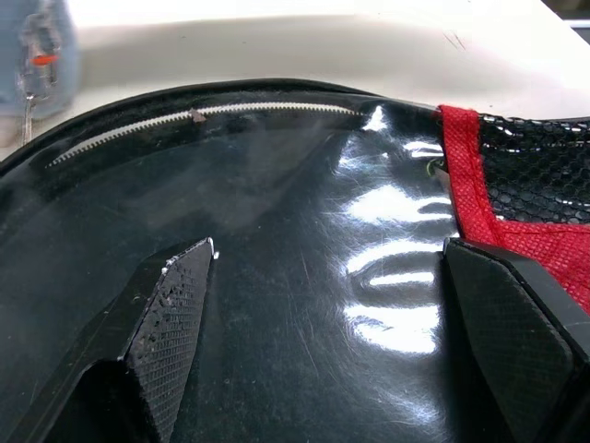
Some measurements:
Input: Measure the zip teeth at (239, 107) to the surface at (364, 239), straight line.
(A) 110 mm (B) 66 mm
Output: B
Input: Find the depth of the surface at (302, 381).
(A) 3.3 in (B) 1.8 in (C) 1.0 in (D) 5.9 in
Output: A
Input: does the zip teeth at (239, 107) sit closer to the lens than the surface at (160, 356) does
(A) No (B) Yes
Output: A
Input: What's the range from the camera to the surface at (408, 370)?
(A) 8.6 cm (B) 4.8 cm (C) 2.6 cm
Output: A
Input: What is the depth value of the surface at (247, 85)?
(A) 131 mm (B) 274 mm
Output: A
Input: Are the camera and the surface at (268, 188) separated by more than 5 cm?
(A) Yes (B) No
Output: A
